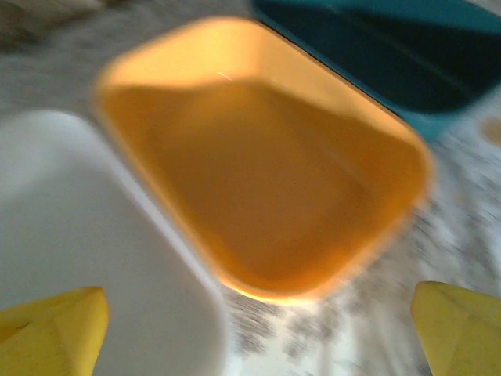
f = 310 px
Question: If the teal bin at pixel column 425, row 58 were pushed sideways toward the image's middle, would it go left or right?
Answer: left

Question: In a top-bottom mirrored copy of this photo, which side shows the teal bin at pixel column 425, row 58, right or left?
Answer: right

